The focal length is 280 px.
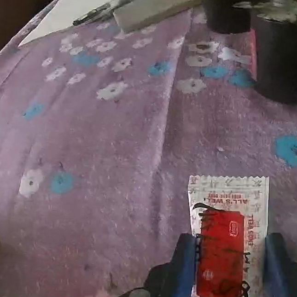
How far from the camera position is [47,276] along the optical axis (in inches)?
5.76

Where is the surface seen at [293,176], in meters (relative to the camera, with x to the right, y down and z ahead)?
(0.073, 0.014, 0.129)

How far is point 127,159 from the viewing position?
0.175m

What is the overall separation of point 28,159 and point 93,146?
6.5 cm

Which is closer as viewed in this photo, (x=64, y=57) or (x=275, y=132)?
(x=275, y=132)

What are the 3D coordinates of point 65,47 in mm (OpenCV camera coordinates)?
(-113, -129, 343)

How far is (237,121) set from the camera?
0.533 feet

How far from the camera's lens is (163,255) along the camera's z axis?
130 mm

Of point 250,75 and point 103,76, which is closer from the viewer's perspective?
point 250,75

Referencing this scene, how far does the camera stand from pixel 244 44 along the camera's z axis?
215 millimetres

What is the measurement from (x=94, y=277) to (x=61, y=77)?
216mm

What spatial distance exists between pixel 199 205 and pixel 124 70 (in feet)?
0.523

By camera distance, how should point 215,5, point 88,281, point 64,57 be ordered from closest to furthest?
point 88,281, point 215,5, point 64,57

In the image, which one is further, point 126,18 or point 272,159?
point 126,18

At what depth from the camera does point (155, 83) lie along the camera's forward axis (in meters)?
0.215

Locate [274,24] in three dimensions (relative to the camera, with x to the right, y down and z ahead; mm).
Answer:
(63, -69, 132)

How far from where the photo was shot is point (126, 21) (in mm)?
314

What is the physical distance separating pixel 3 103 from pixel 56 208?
19.6 cm

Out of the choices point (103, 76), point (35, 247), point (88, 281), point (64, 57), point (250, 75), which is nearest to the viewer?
point (88, 281)

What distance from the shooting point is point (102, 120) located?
0.688 feet

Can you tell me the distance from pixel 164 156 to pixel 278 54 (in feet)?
0.291

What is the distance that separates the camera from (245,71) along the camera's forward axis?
0.189 metres

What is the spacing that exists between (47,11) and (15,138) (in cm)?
38.5
